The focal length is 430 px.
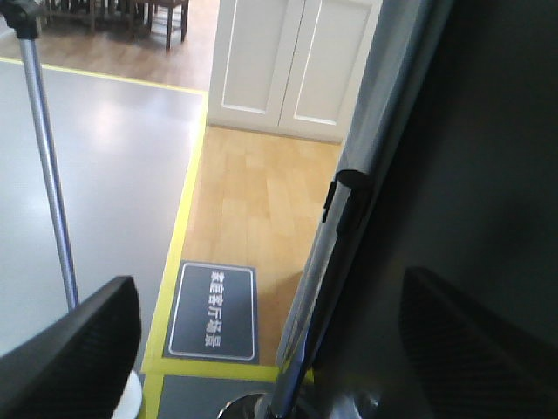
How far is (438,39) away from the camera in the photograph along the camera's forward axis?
2.514 feet

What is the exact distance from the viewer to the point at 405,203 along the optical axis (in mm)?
878

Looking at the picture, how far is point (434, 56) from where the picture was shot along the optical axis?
2.586ft

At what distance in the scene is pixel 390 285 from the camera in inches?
35.58

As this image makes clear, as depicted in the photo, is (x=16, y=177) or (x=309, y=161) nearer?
(x=16, y=177)

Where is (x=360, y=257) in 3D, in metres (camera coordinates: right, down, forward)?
(0.228, 0.168, 1.083)

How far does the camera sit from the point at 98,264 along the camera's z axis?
1.660 metres

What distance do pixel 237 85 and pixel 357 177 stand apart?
2.193 m

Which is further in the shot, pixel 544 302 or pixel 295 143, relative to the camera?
pixel 295 143

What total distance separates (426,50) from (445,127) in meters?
0.143

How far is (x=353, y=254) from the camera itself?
3.267 feet

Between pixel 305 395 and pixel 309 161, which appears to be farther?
pixel 309 161

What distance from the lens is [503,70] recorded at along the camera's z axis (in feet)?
2.046

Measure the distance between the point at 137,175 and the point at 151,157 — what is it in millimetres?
203

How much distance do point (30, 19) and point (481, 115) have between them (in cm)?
68.0

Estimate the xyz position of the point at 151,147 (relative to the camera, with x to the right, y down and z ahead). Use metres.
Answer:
(-0.682, -0.248, 2.490)

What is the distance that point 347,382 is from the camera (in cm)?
107.3
